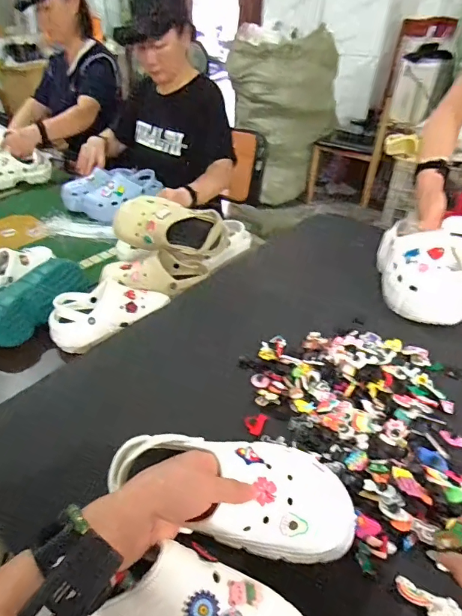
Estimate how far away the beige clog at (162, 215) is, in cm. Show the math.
Endpoints: (113, 222), (228, 230)
Physical size ≈ 25.8 cm
Size in the image = √((228 - 113)² + (230 - 222)²) = 115 px
Focal length ≈ 420 px
Depth = focal length × physical size / size in the image = 420 × 25.8 / 115 = 94.2 cm
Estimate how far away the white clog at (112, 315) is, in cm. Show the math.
Endpoints: (61, 351), (161, 293)
Physical size ≈ 23.7 cm
Size in the image = √((161 - 61)² + (351 - 293)²) = 116 px
Depth = focal length × physical size / size in the image = 420 × 23.7 / 116 = 85.8 cm
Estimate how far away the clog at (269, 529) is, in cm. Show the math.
Endpoints: (114, 453), (355, 532)
Physical size ≈ 25.5 cm
Size in the image = √((355 - 114)² + (532 - 453)²) = 254 px
Depth = focal length × physical size / size in the image = 420 × 25.5 / 254 = 42.2 cm
